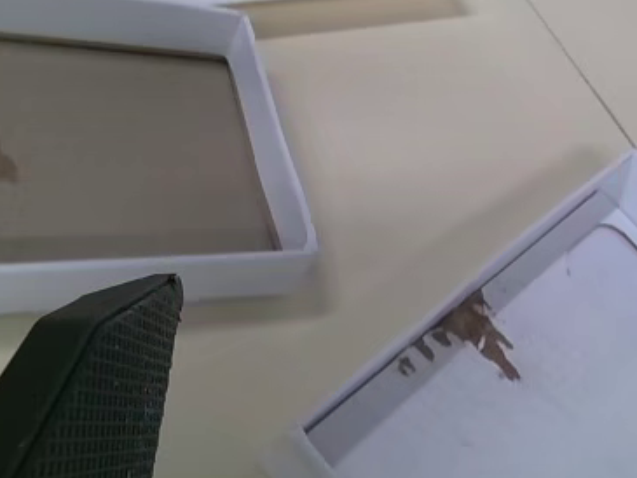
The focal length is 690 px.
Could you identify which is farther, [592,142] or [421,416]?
[592,142]

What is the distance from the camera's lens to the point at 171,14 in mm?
224

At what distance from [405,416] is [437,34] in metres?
0.178

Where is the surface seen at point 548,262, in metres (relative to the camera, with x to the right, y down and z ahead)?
(0.079, 0.008, 0.233)

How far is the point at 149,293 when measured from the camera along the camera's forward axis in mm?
90

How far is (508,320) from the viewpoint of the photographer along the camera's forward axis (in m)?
0.212

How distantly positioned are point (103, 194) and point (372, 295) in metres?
0.080

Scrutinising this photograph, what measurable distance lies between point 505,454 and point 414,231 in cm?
7.5

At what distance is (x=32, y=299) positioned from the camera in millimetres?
160

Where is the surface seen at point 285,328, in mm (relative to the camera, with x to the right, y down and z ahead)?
(-9, 24, 184)

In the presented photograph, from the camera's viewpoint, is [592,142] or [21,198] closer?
[21,198]

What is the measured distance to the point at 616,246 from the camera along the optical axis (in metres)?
0.252

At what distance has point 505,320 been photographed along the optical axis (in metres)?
0.211

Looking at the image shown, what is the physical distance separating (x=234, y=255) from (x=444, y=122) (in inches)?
4.74

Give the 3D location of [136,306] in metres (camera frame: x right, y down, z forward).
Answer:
(-0.022, 0.008, 0.084)

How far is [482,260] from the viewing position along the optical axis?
22.6 centimetres

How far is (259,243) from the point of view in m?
0.197

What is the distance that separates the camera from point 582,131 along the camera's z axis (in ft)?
0.952

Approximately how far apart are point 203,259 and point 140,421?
0.086m

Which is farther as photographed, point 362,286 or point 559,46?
point 559,46

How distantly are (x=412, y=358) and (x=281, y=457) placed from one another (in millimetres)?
51
